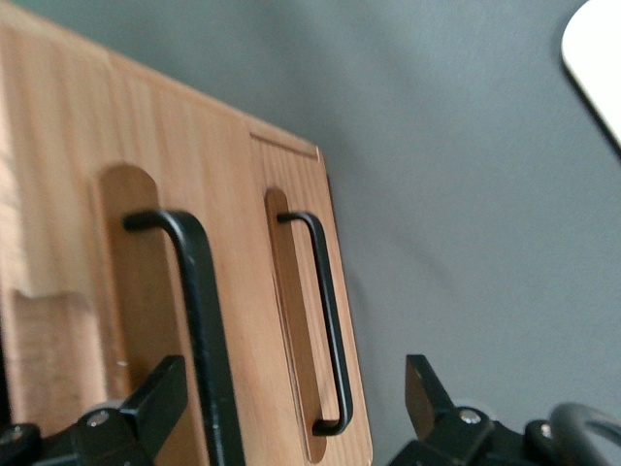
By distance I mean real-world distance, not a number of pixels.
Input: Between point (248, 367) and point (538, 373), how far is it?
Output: 27.2 cm
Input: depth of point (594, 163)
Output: 31.0 cm
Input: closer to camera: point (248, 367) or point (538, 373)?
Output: Point (248, 367)
